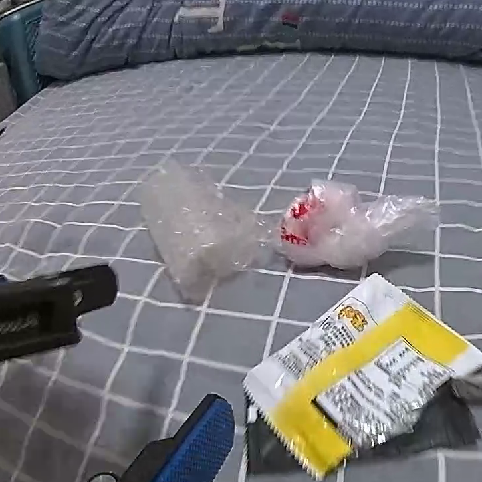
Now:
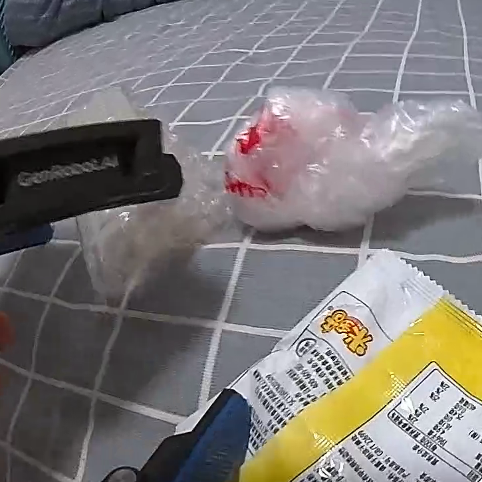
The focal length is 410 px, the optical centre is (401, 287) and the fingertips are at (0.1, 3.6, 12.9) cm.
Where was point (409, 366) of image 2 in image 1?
[387, 338]
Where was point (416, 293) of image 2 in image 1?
[393, 299]
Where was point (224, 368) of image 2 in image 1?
[279, 341]
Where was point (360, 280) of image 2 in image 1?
[361, 290]
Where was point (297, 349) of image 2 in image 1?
[324, 326]
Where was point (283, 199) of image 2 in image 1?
[315, 247]
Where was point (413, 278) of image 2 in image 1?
[391, 291]
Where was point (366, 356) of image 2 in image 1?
[363, 331]
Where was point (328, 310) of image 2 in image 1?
[342, 306]
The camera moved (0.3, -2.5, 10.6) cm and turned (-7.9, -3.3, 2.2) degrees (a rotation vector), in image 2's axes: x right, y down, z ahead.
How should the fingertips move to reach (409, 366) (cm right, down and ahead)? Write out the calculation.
In image 1: (387, 338)
Lens distortion: small
Corrected for the turn = (387, 338) rotated by (7.9, 3.3, -2.2) degrees = (412, 281)
Parallax in y = 281 − 366 = -85 px
Pixels from centre = 281 − 287 = -6 px
Depth = (focal length × move down − pixels from centre × move ahead) / parallax = (410 × (-2.5) − (-6) × 10.6) / (-85) = (-1025 − (-63.6)) / (-85) = -961.4 / (-85) = 11.3 cm
Right of the camera = (x − centre x) × depth / focal length = (409 − 401) × 11.3 / 410 = 0.2 cm
Down from the camera = (y − centre y) × depth / focal length = (366 − 287) × 11.3 / 410 = 2.2 cm
From the fingertips = (right, down, depth) − fingertips = (0.2, 2.2, 11.3) − (0.1, 3.6, 12.9) = (0.1, -1.4, -1.6) cm
Between the fingers? no
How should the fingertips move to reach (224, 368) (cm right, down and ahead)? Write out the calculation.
In image 1: (279, 341)
Lens distortion: too large to triangulate
Depth by eye ≈ 12.9 cm
Right of the camera ≈ -6.1 cm
Down from the camera ≈ 2.8 cm
From the fingertips = (right, down, depth) − fingertips = (-6.1, 2.8, 12.9) − (0.1, 3.6, 12.9) = (-6.2, -0.8, 0.0) cm
Between the fingers? no
